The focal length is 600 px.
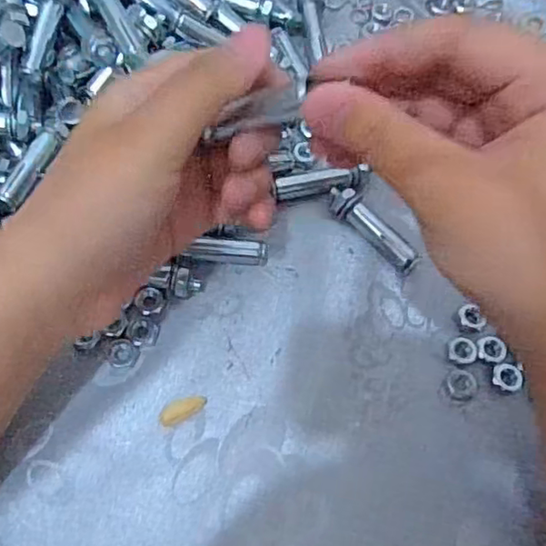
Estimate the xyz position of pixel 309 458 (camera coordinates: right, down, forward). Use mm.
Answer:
(15, 80, 257)

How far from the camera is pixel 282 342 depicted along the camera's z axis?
279 millimetres

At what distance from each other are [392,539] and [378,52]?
18.8 cm

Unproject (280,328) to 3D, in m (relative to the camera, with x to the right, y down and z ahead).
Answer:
(0.003, 0.026, 0.282)

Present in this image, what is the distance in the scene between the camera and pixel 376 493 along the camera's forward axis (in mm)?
256

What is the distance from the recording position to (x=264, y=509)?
0.25 m

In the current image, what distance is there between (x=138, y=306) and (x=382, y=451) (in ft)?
0.42

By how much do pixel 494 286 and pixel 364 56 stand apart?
0.266 ft

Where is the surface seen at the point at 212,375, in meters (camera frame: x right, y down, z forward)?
(-0.028, 0.047, 0.269)

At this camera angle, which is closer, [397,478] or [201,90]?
[201,90]

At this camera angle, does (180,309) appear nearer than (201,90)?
No

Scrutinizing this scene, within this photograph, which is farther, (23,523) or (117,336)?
(117,336)

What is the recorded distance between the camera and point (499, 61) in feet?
0.60

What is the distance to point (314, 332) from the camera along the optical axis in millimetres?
282

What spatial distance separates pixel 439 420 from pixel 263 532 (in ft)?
0.30

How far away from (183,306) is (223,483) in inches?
3.23

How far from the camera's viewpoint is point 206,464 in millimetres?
252

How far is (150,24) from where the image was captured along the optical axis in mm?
296

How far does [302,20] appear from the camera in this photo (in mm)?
347

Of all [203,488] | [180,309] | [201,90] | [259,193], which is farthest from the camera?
[180,309]

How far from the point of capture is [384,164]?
192 mm

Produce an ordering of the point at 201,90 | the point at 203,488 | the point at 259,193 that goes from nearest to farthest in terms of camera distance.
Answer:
the point at 201,90 < the point at 259,193 < the point at 203,488

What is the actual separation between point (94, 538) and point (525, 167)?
20.9 centimetres
